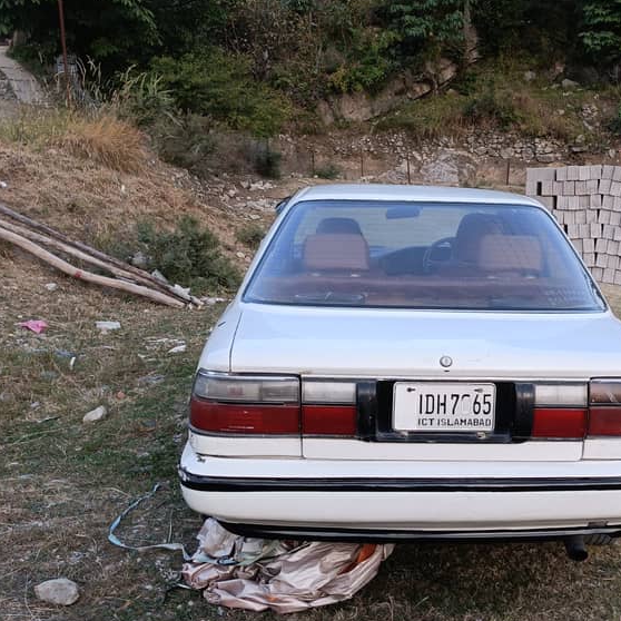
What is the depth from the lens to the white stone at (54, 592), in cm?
260.2
